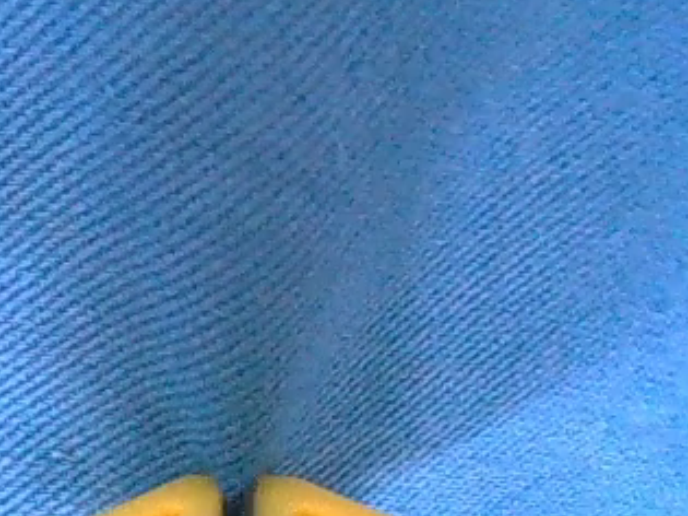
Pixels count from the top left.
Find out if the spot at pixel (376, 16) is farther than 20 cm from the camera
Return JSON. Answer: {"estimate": false}
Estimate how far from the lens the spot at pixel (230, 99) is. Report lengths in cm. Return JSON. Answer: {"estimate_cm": 8.2}
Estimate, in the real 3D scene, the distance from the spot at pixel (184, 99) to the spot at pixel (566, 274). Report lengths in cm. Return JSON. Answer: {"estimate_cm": 4.9}
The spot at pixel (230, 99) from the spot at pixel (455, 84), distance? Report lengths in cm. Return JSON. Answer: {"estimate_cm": 2.3}
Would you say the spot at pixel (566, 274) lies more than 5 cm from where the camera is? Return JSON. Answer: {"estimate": true}
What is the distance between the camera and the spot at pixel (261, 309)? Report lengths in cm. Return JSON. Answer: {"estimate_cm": 9.6}
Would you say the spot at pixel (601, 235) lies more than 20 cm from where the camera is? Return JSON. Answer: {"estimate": false}
